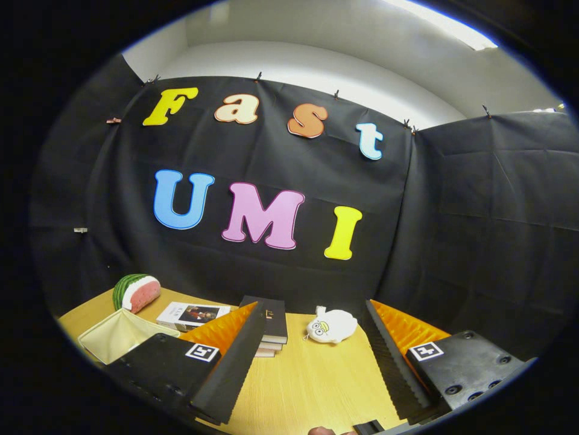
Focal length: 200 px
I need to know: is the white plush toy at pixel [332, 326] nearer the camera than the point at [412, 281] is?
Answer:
yes
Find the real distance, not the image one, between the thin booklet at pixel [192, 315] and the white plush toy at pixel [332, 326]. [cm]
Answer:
51.1
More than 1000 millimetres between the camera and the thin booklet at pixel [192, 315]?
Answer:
no
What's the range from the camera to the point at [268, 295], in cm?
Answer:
95.2
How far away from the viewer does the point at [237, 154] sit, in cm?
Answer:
92.3
